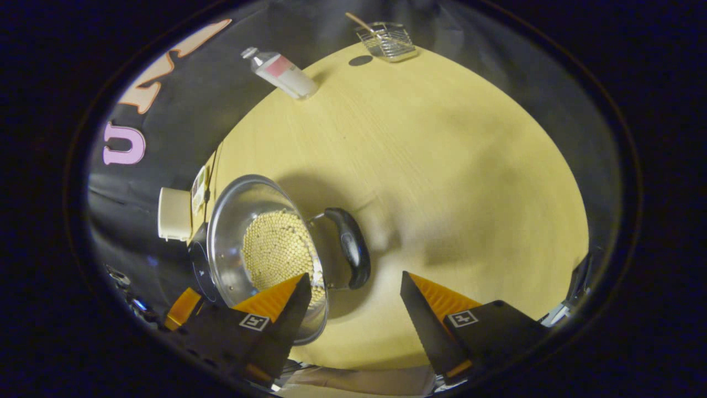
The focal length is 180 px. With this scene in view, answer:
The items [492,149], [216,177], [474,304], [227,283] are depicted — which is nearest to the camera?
[474,304]

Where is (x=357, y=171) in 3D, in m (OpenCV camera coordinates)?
(0.004, -0.047, 0.228)

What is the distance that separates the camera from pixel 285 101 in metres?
0.331

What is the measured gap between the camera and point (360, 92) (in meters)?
0.248

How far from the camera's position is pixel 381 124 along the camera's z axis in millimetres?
224

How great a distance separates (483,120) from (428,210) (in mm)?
164

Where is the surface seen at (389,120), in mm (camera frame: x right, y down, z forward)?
(50, -131, 220)

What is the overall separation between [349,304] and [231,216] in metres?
0.259

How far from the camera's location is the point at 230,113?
1.211ft

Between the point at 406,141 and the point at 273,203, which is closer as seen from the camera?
the point at 406,141

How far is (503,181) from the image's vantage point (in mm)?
151

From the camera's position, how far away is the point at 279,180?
28.6 centimetres

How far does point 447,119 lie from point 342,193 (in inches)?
7.20

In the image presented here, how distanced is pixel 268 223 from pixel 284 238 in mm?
50

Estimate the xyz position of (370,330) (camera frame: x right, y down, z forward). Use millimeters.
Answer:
(23, 202, 186)

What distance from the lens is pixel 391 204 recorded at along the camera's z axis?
204 mm

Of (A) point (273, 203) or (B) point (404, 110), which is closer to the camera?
(B) point (404, 110)

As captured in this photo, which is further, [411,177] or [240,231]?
[240,231]

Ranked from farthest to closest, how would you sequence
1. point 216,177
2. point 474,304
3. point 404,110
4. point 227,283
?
point 216,177, point 227,283, point 404,110, point 474,304

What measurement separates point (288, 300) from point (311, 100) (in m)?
0.367

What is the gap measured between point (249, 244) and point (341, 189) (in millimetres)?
227

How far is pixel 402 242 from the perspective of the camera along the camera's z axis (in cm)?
19.2

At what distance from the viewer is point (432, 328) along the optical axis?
0.226 ft
